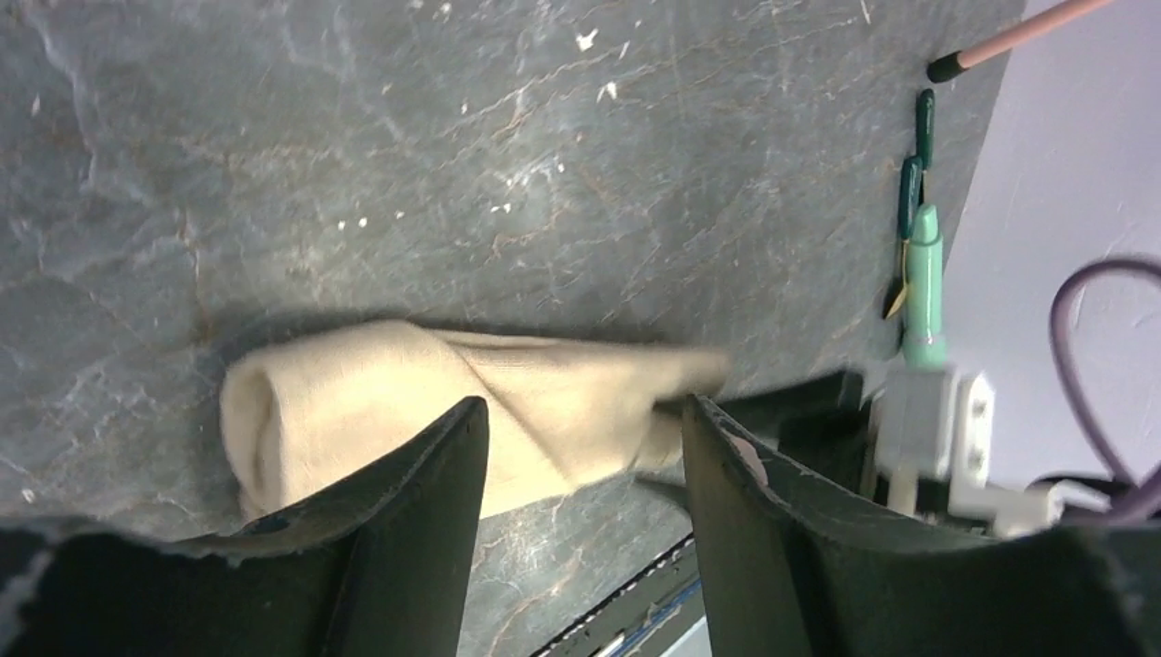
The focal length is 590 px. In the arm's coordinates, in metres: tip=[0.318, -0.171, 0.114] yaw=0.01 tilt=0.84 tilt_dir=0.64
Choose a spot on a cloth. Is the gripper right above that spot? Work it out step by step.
Cloth: pixel (332, 396)
Going straight down, the gripper lands at: (392, 294)
Offset right in the image ~ -0.033 m
Offset up in the image ~ -0.025 m
Image right, in the arm's axes = (cos(yaw), sin(yaw)) = (cos(0.01), sin(0.01)) = (1.000, 0.010)
Image up, in the arm's axes = (-sin(yaw), cos(yaw)) = (-0.010, 1.000)
Move = offset right * image right + offset up * image up = -0.033 * (1.000, 0.010) + (-0.025) * (-0.010, 1.000) = (-0.033, -0.025) m
Target = tip + move = (0.318, -0.171) + (-0.033, -0.025) = (0.285, -0.196) m
Distance to move = sqrt((-0.033)**2 + (-0.025)**2) = 0.041 m
Lined up (within 0.02 m)? 0.041 >= 0.02, so no
